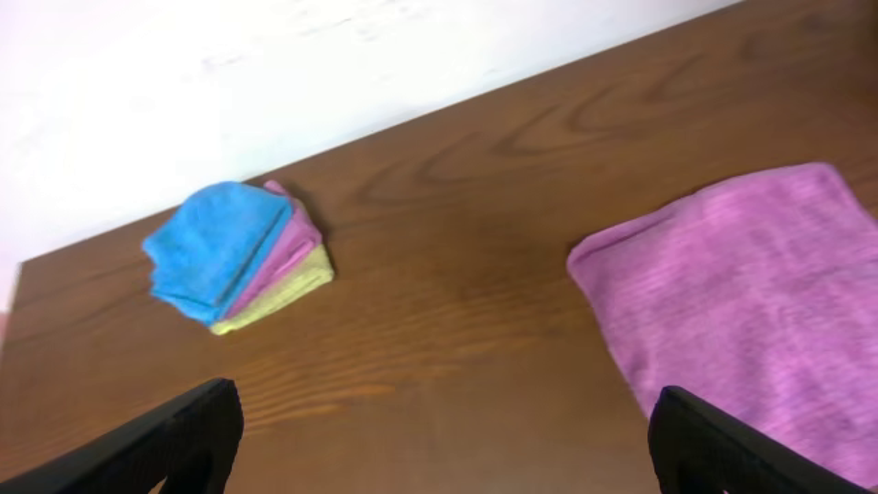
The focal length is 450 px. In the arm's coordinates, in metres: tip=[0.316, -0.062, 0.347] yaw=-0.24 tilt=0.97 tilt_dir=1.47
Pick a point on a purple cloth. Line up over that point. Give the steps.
Purple cloth: at (727, 281)
Spot straight below the gripper: (517, 471)
Gap right in the picture ≈ 0.218 m
Gap up in the picture ≈ 0.167 m
Picture right, in the arm's axes = (cos(yaw), sin(yaw)) = (cos(-0.24), sin(-0.24)) = (0.971, -0.238)
Picture up, in the arm's axes = (-sin(yaw), cos(yaw)) = (0.238, 0.971)
Move = gap right · picture right + gap up · picture up = 0.218 · (0.971, -0.238) + 0.167 · (0.238, 0.971) = (0.251, 0.110) m
Goal = tip + move = (0.316, -0.062) + (0.251, 0.110) = (0.567, 0.048) m
Distance to move = √(0.251² + 0.110²) = 0.274 m
Lined up before moving (within 0.02 m)? 0.274 ≥ 0.02, so no
